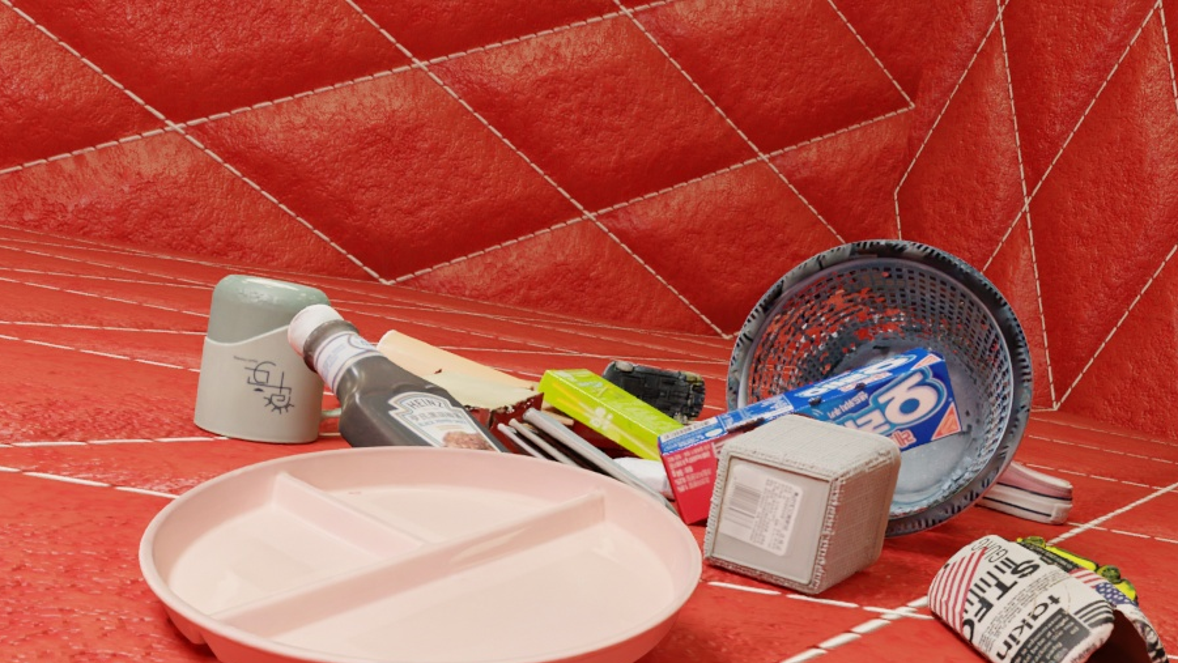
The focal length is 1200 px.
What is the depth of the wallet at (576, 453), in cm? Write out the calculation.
Endpoints: (500, 433), (675, 506)
Real size ≈ 10.9 cm
Size in the image = √((675 − 500)² + (506 − 433)²) = 190 px
Depth = focal length × real size / size in the image = 1200 × 10.9 / 190 = 68.8 cm
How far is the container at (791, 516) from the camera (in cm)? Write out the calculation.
Endpoints: (715, 483), (888, 523)
Real size ≈ 11.0 cm
Size in the image = √((888 − 715)² + (523 − 483)²) = 178 px
Depth = focal length × real size / size in the image = 1200 × 11.0 / 178 = 74.2 cm
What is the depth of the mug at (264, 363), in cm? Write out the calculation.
Endpoints: (262, 277), (262, 442)
Real size ≈ 11.7 cm
Size in the image = 442 − 277 = 165 px
Depth = focal length × real size / size in the image = 1200 × 11.7 / 165 = 85.1 cm
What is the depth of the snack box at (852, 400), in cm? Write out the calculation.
Endpoints: (669, 483), (951, 384)
Real size ≈ 20.9 cm
Size in the image = √((951 − 669)² + (483 − 384)²) = 299 px
Depth = focal length × real size / size in the image = 1200 × 20.9 / 299 = 83.9 cm
